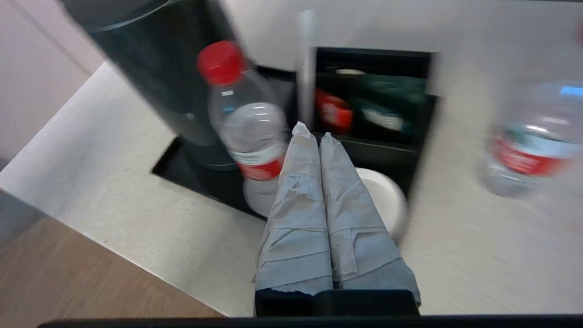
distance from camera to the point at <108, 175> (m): 0.422
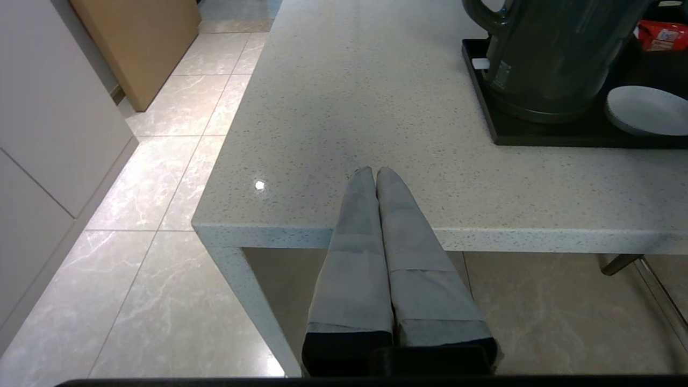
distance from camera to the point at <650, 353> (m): 1.072
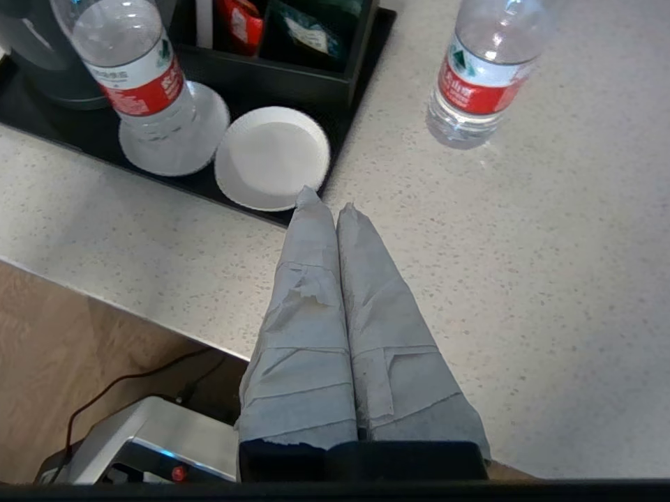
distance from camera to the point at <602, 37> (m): 0.428
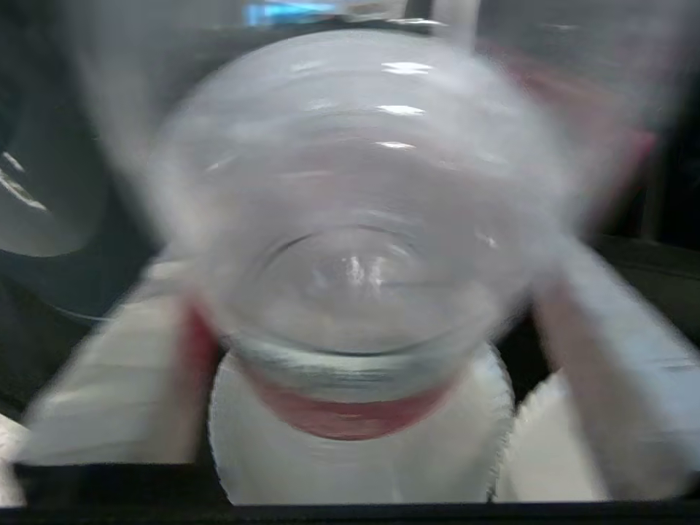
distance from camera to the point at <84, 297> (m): 0.168
